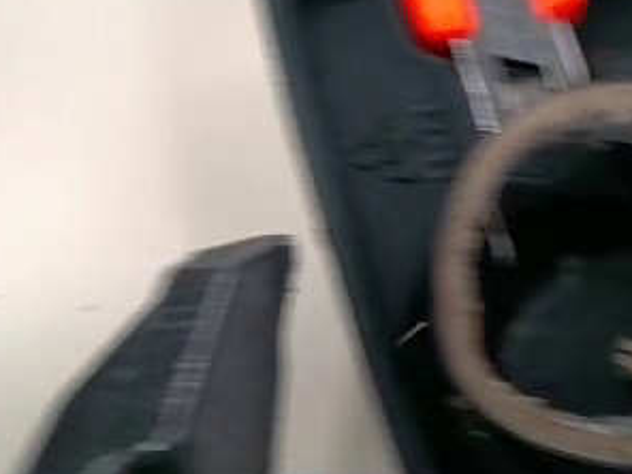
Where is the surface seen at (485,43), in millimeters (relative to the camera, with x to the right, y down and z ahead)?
(28, -31, 135)

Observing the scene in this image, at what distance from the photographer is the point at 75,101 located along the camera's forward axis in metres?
0.161

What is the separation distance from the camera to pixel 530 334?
121 mm

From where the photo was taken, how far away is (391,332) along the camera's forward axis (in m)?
0.116

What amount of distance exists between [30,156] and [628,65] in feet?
0.342

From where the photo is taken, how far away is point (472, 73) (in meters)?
0.133

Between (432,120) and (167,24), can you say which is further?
(167,24)

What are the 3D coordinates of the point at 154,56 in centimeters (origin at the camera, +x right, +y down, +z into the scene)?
(-2.9, -3.3, 16.3)

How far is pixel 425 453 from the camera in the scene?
0.110m

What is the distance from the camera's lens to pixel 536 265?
125 millimetres

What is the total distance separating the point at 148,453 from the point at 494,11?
3.78 inches

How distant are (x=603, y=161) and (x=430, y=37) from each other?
34 millimetres

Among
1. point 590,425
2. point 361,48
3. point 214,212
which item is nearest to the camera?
point 590,425

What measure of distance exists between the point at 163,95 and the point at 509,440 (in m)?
0.089

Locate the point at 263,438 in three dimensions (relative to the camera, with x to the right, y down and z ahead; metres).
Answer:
(-0.005, 0.022, 0.094)

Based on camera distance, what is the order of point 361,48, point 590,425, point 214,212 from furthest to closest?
point 214,212 > point 361,48 > point 590,425

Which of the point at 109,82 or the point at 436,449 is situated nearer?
the point at 436,449

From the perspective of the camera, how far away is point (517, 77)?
135mm

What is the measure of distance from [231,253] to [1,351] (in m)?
0.063

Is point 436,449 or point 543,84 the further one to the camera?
point 543,84

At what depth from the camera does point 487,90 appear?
133 millimetres

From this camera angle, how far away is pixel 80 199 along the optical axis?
15.5cm

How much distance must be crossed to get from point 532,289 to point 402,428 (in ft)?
0.100
